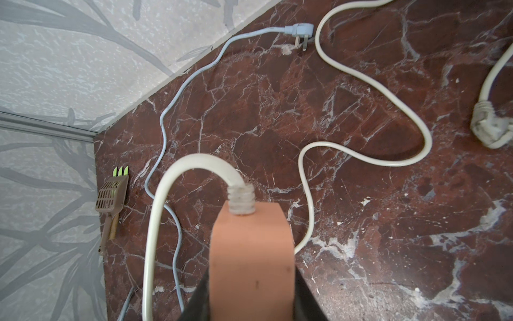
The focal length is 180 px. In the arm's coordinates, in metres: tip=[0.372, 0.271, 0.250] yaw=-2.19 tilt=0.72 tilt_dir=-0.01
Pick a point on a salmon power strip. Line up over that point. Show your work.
Salmon power strip: at (250, 244)
Going straight down, the gripper lands at: (251, 264)
Offset right in the picture ≈ 0.011 m
Offset up in the picture ≈ 0.017 m
Picture right, in the arm's axes = (cos(yaw), sin(yaw)) = (cos(-2.19), sin(-2.19)) = (-0.580, -0.814)
Picture up, in the arm's axes = (-sin(yaw), cos(yaw)) = (0.814, -0.580)
Move = offset right × picture right + offset up × picture up = 0.011 × (-0.580, -0.814) + 0.017 × (0.814, -0.580) = (0.007, -0.019) m
New position = tip + move = (0.372, 0.271) + (0.007, -0.019) = (0.379, 0.252) m
Length of the move = √(0.007² + (-0.019)²) = 0.02025 m
Lined up already (within 0.02 m)? 0.02025 ≥ 0.02, so no
